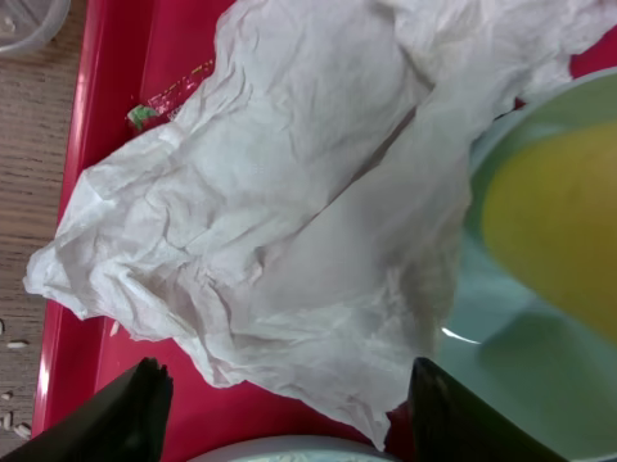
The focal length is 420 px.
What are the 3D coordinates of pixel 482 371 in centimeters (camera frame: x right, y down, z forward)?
(6.6, 5.3, 16.0)

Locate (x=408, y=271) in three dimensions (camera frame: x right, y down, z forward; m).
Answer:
(0.030, 0.012, 0.126)

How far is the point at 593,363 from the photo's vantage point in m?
0.156

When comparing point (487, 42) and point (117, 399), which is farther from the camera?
point (487, 42)

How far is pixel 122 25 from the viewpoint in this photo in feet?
0.412

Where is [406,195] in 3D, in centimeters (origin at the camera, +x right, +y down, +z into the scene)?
(2.9, -1.1, 12.6)

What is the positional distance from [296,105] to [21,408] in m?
0.151

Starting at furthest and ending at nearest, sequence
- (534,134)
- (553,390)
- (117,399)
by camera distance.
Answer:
1. (553,390)
2. (534,134)
3. (117,399)

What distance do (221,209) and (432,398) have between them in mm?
80

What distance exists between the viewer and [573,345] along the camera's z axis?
0.162 metres

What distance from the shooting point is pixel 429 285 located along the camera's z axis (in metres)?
0.128

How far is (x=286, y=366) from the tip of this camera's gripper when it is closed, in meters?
0.045

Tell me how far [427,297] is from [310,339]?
0.039 meters

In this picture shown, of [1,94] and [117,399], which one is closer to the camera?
[117,399]

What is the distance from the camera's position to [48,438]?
0.058 m

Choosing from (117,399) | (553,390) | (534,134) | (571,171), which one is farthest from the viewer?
(553,390)

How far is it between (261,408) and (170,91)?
0.120m

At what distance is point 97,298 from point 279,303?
5.8 centimetres

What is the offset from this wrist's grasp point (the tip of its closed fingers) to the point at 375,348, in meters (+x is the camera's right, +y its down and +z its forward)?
(0.026, 0.003, 0.037)

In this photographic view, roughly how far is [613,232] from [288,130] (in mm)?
86

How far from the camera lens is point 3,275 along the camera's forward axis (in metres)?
0.142

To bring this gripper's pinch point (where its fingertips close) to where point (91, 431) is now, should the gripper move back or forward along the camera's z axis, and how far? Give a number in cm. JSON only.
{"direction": "back", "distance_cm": 3.4}

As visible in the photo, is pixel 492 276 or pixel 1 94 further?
pixel 492 276

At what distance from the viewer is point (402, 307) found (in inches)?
4.98

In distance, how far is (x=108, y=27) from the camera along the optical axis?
12.1 centimetres

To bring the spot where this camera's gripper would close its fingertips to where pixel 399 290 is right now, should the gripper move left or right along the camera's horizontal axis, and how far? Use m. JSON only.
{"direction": "right", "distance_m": 0.032}

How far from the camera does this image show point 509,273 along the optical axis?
153mm
